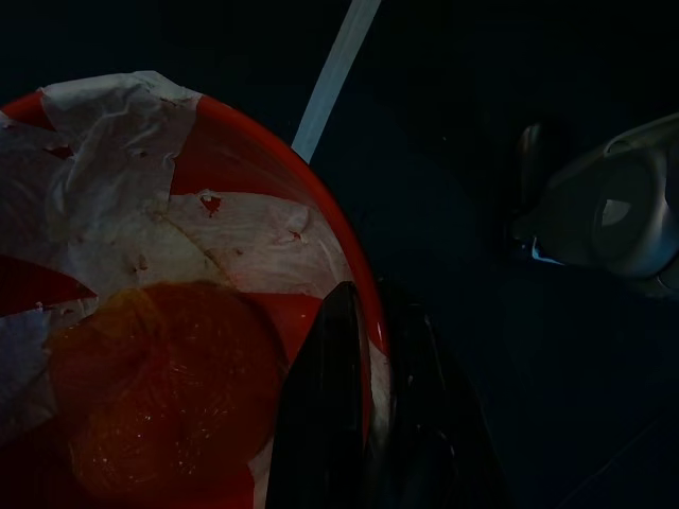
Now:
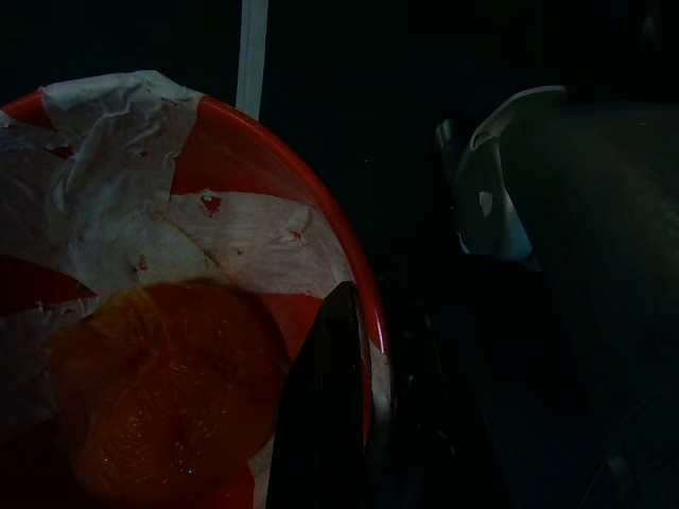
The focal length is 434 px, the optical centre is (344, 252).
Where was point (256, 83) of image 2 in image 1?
[364, 22]
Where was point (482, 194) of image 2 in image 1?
[610, 202]
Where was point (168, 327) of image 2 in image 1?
moved
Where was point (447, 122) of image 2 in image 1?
[537, 125]
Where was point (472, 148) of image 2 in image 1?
[605, 155]
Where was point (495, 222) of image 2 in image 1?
[625, 233]
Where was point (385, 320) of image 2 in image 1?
on the gripper
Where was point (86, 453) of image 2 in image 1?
moved
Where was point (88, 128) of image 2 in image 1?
on the gripper
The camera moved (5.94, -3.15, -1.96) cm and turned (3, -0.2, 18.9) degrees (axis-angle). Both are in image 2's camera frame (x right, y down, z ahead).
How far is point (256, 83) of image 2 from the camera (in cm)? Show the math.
Match in image 1: (364, 22)
Lens distortion: small
Corrected for the turn = (364, 22) rotated by (-3, 0.2, -18.9) degrees = (295, 55)
Parallax in x = 295 - 256 = 39 px
Pixels from centre = 295 - 344 = -49 px
Depth = (focal length * move right - pixels from centre * move ahead) / parallax = (434 * 5.94 - (-49) * (-1.96)) / 39 = (2577.96 - 96.04) / 39 = 2481.92 / 39 = 63.6 cm
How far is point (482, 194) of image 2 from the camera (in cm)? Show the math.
Match in image 1: (610, 202)
Lens distortion: small
Corrected for the turn = (610, 202) rotated by (-3, 0.2, -18.9) degrees = (583, 142)
Parallax in x = 583 - 482 = 101 px
Pixels from centre = 583 - 344 = 239 px
Depth = (focal length * move right - pixels from centre * move ahead) / parallax = (434 * 5.94 - 239 * (-1.96)) / 101 = (2577.96 - (-468.44)) / 101 = 3046.4 / 101 = 30.2 cm
